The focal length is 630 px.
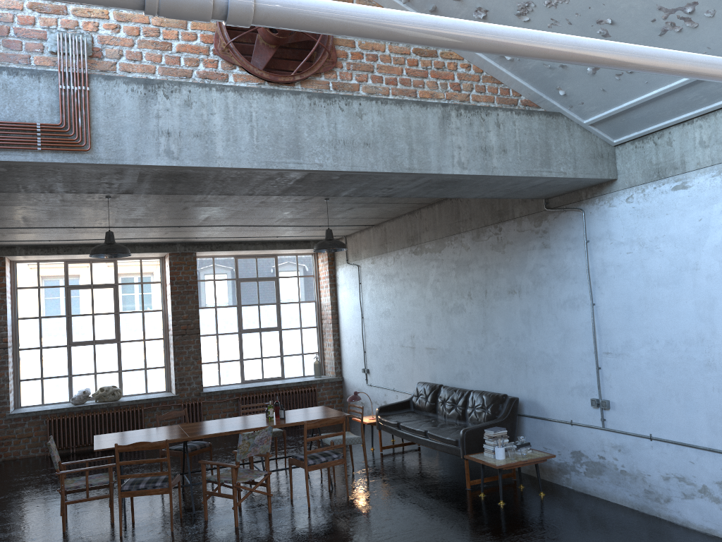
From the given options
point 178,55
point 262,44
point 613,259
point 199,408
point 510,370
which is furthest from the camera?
point 199,408

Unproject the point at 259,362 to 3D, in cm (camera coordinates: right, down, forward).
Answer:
(-228, 206, 1408)

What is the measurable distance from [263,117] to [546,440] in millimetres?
5242

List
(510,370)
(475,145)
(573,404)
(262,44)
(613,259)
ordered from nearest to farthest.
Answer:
(262,44)
(475,145)
(613,259)
(573,404)
(510,370)

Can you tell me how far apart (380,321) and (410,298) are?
1.34m

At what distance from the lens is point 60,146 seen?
4.42 metres

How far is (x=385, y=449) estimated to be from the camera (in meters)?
9.90

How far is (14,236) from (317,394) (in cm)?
670

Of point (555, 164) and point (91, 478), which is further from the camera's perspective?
point (91, 478)

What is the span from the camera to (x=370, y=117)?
17.9ft

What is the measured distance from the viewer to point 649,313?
20.4 feet

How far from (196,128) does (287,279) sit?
32.0ft

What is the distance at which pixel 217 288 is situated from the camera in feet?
45.5

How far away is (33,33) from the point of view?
4539 millimetres

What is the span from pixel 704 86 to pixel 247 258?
34.5 ft

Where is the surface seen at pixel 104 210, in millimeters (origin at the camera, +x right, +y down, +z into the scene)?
(-3610, -849, 8806)

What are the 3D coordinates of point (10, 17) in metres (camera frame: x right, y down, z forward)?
(-2.51, -1.81, 4.49)

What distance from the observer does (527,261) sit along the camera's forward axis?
7911 millimetres

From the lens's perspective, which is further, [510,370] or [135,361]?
[135,361]

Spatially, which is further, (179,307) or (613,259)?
(179,307)

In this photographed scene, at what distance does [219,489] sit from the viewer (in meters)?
6.94

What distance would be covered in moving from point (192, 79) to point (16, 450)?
941cm

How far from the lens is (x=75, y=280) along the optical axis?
41.8 ft
